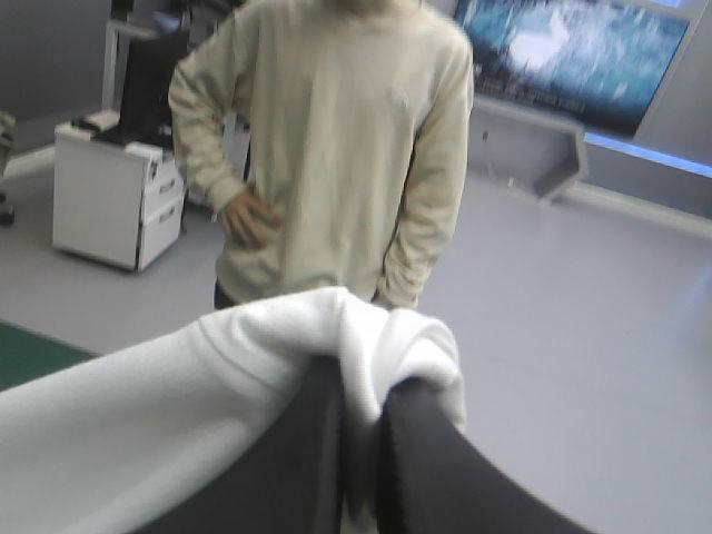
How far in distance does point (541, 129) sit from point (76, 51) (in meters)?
2.96

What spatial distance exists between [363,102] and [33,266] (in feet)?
6.46

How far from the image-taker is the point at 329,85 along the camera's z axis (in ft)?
2.88

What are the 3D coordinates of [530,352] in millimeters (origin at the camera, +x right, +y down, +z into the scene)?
(747, 472, 2350)

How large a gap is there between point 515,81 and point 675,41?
1020mm

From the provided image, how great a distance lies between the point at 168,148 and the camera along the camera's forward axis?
2221mm

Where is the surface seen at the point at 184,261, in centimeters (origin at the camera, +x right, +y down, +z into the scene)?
(-80.0, 9.7, 258.8)

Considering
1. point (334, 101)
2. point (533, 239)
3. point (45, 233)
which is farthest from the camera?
point (533, 239)

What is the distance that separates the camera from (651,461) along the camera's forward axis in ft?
6.35

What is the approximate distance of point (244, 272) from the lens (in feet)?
3.53

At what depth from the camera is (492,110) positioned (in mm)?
3884

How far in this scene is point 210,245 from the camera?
9.136 feet

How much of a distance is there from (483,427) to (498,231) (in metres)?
1.71

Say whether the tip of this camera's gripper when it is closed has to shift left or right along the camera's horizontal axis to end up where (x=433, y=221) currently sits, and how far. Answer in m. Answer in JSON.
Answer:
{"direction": "right", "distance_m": 0.138}

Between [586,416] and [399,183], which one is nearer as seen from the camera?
[399,183]

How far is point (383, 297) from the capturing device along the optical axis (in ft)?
3.40

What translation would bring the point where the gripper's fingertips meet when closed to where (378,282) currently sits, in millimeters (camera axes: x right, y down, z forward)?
(44, 45, 913)

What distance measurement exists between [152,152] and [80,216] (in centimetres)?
40.9

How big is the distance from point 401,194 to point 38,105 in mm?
2669

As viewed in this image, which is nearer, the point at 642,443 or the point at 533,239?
the point at 642,443

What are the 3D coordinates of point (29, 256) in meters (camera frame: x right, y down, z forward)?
(-1.373, 0.064, 2.343)

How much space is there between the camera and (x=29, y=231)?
2.50m

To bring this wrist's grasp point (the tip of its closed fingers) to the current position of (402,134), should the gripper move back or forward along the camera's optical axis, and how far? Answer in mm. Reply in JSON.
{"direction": "forward", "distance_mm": 788}

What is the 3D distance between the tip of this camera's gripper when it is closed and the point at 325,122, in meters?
0.81

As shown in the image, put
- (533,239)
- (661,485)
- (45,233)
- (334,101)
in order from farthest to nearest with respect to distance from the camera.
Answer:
(533,239) > (45,233) > (661,485) > (334,101)

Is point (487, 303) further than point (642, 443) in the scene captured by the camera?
Yes

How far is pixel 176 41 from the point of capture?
7.298 ft
